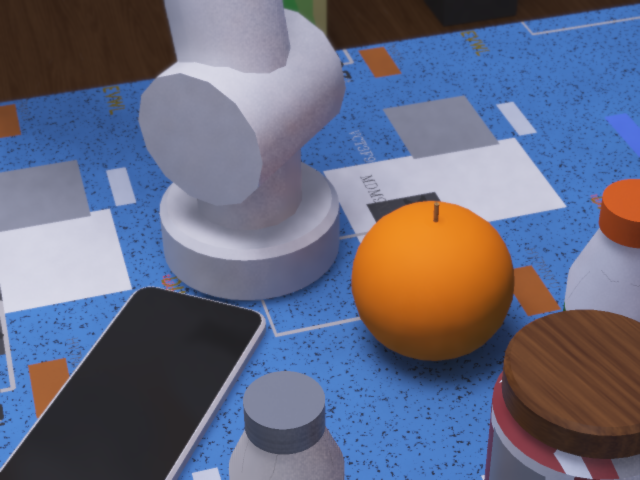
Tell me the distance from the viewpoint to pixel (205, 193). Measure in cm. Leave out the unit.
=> 65.9
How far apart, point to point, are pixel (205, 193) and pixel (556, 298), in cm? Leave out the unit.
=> 19.5
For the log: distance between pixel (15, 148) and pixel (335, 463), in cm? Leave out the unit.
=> 40.7
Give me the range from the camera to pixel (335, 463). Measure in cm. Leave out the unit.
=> 48.3
